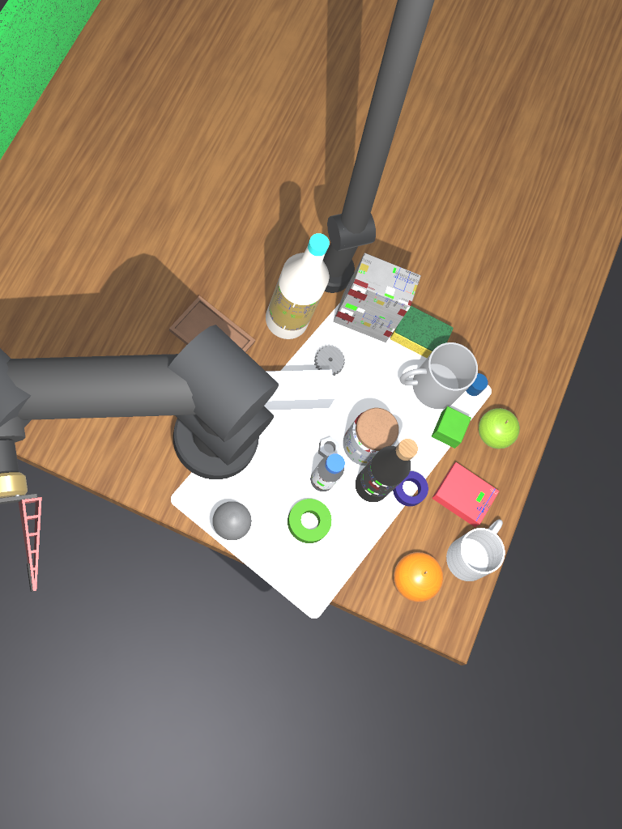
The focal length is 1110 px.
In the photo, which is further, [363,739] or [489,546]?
[363,739]

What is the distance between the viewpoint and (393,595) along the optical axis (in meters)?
1.827

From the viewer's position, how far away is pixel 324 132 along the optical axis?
6.798 ft

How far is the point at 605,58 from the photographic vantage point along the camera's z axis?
2246 mm

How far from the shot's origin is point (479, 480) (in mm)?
1887

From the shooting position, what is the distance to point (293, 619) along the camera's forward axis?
267.9cm

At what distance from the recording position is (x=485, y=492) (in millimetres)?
1883

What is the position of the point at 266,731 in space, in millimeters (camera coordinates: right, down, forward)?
(-103, 742, 2588)

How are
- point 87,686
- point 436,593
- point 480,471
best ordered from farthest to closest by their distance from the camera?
1. point 87,686
2. point 480,471
3. point 436,593

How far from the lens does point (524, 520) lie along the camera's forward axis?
9.403ft

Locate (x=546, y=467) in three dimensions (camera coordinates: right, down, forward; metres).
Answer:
(0.621, 0.140, 2.923)

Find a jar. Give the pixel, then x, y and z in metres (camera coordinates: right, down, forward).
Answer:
(370,435), at (0.097, 0.034, 1.795)

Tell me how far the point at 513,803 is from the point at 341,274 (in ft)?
4.712

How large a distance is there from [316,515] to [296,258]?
1.395 ft

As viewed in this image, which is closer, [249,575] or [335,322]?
[335,322]

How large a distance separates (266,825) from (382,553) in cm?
100.5

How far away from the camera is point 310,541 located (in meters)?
1.810

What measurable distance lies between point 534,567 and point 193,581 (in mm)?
873
